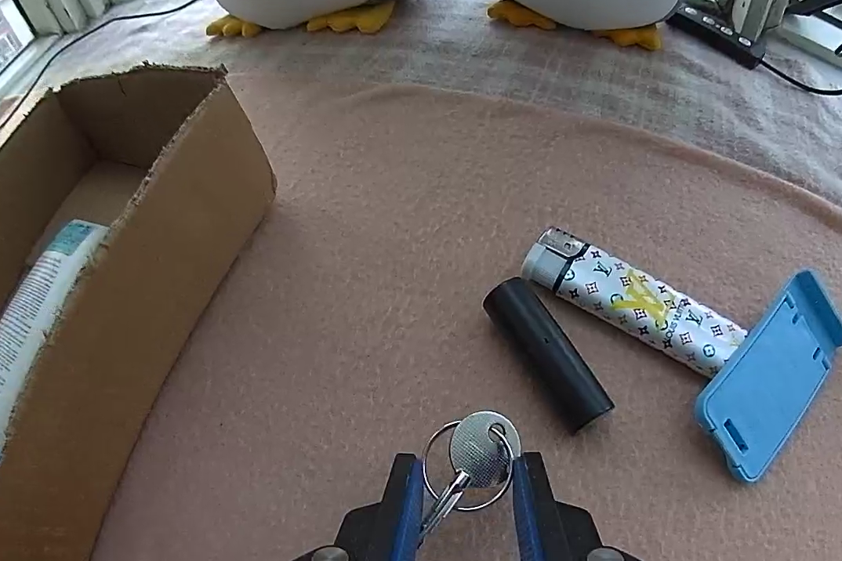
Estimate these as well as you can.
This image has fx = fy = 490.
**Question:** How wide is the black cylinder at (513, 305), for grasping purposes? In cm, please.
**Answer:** 1.5 cm.

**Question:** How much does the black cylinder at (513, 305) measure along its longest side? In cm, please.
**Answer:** 5.1 cm.

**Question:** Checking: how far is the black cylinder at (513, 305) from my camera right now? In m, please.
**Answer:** 0.149 m.

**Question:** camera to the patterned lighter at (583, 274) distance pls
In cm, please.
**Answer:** 15.8 cm.

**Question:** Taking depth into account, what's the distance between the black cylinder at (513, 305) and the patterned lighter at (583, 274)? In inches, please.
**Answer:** 1.1 in.

